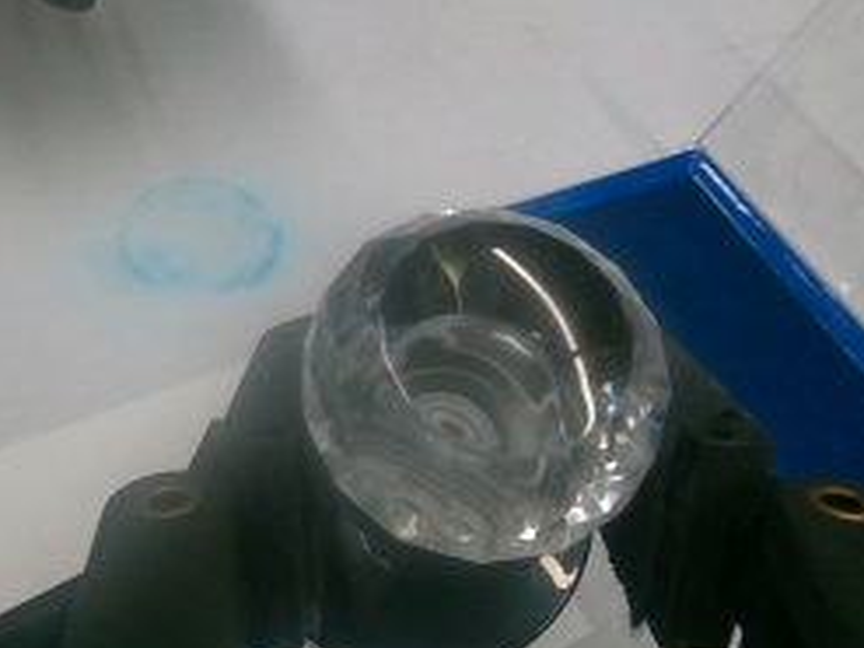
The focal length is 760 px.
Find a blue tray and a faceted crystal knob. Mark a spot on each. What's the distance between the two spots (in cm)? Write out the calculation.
Blue tray: at (736, 295), depth ≈ 22.9 cm
Faceted crystal knob: at (487, 387), depth ≈ 9.1 cm
Difference in the image plane ≈ 9.5 cm
Depth difference = 22.9 − 9.1 = 13.8 cm
Distance = √(difference in the image plane² + depth difference²) = √(9.5² + 13.8²) = 16.8 cm
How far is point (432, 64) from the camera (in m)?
0.287
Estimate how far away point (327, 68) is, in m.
0.279
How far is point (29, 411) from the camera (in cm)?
19.6
